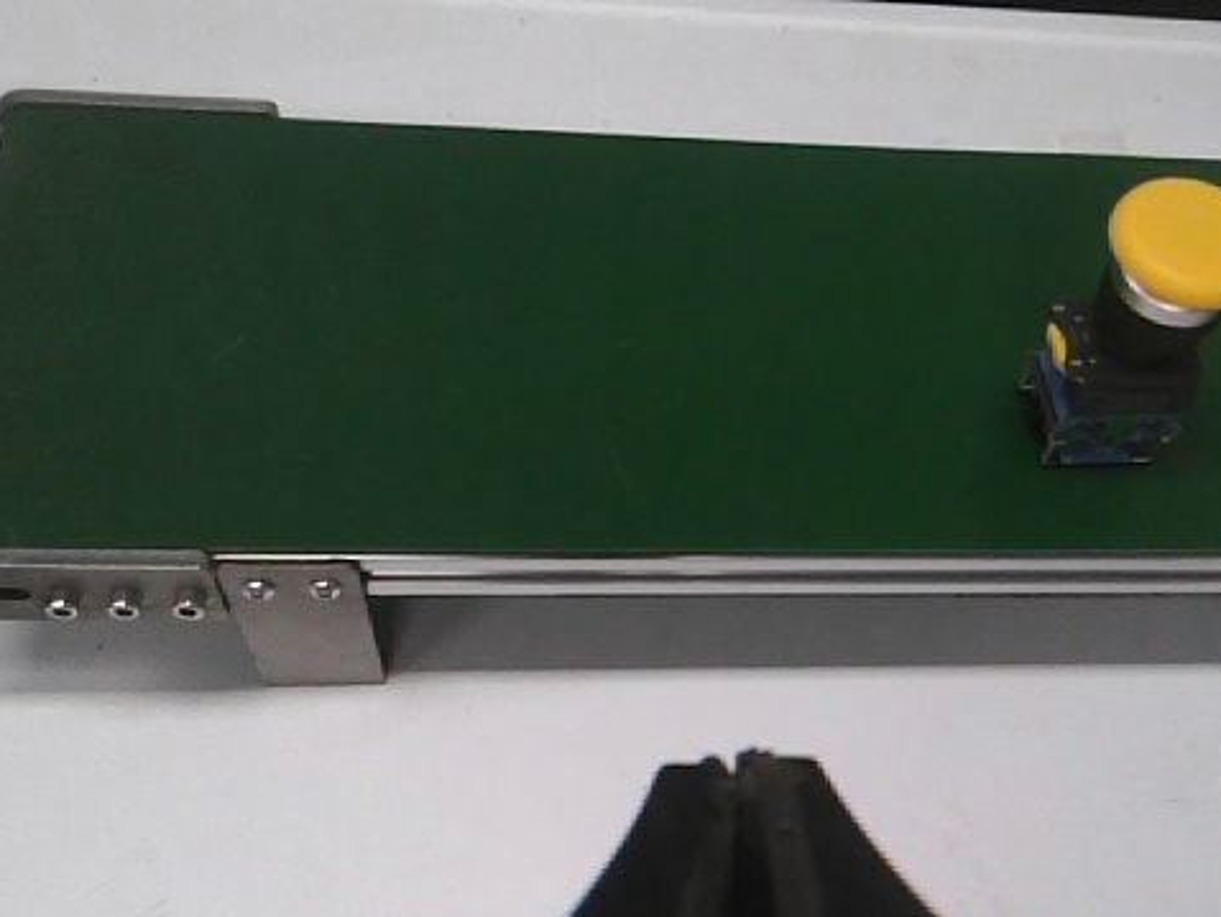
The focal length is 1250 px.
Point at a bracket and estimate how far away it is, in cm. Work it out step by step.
Location: (300, 621)
Edge pixels: (238, 623), (371, 623)
Span in the image = 371 − 238 = 133 px
True span ≈ 3.3 cm
Distance = focal length × true span / span in the image = 1250 × 3.3 / 133 = 31.0 cm
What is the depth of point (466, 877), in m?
0.338
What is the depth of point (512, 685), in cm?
36.7
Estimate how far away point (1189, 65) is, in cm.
55.2
